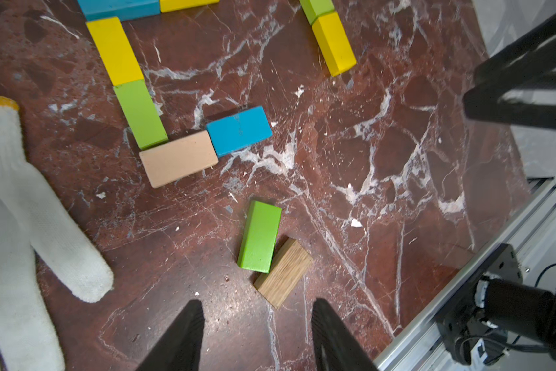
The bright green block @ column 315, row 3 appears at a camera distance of 25.0 centimetres.
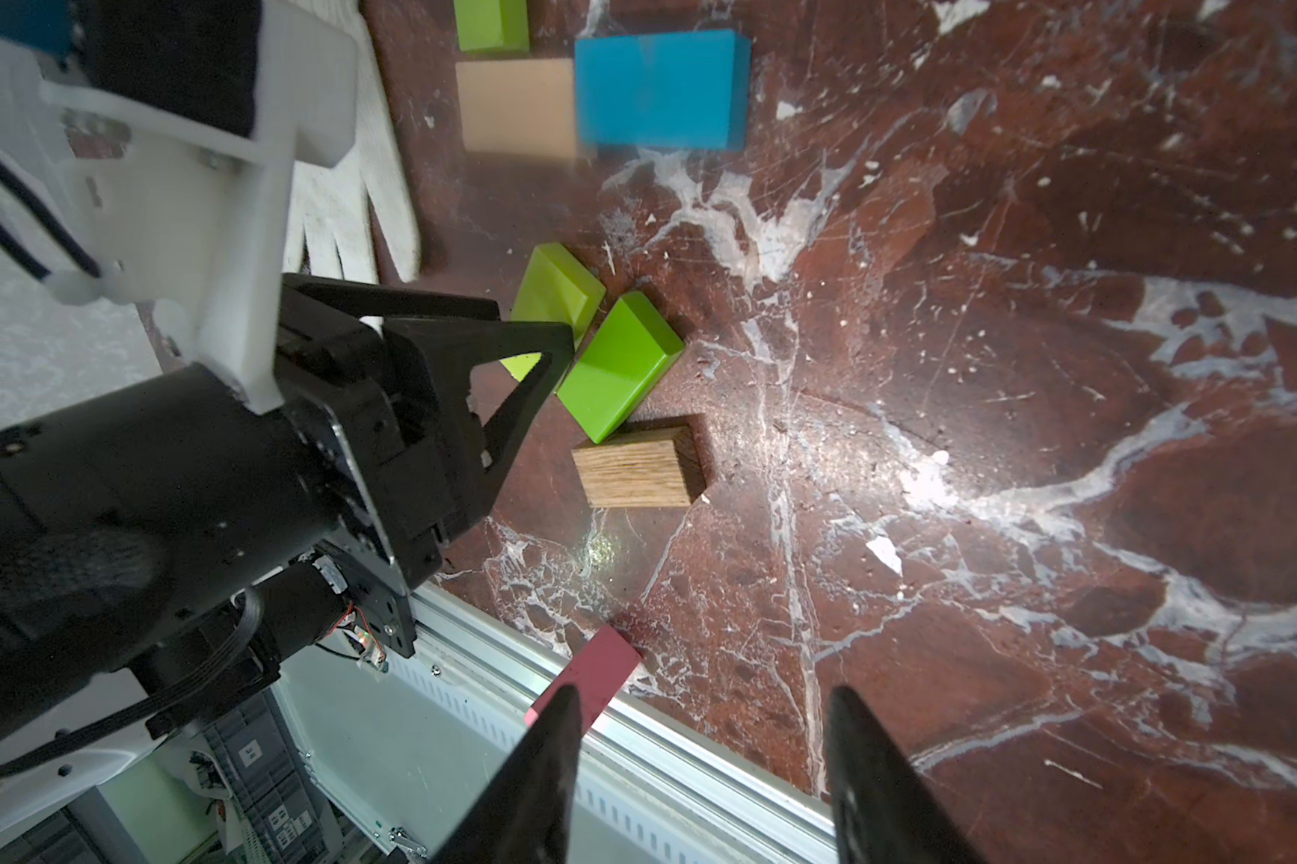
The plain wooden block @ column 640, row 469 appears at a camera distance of 22.1 centimetres.
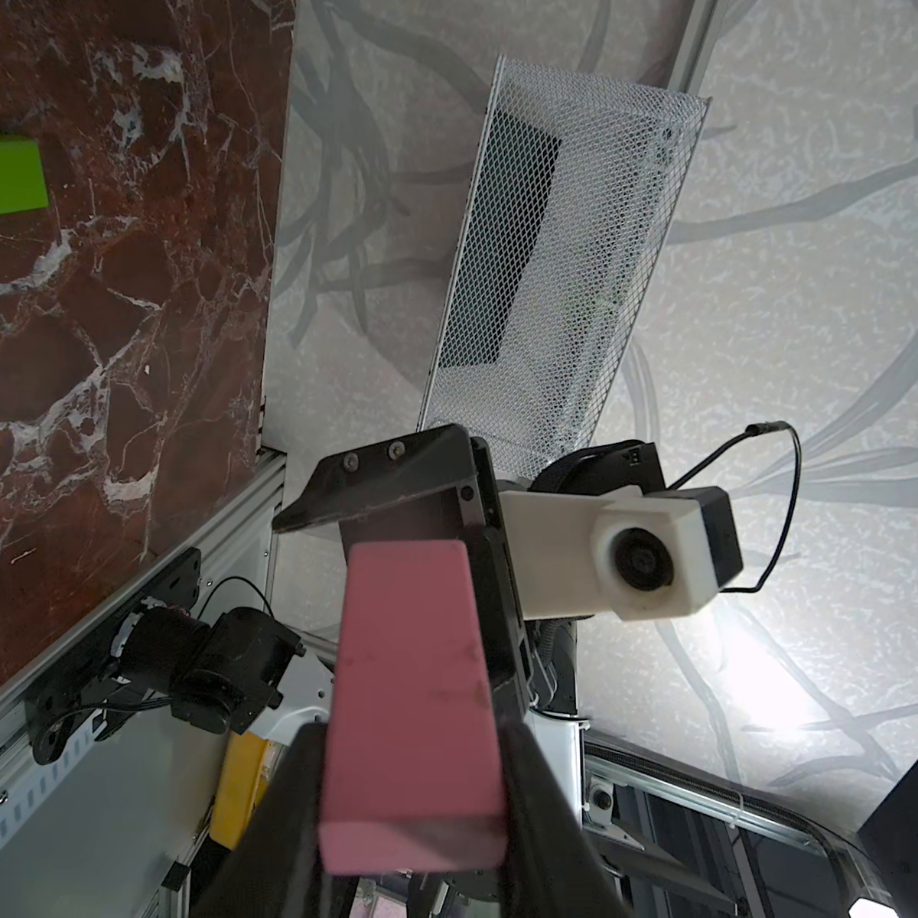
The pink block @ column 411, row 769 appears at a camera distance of 8.3 centimetres.
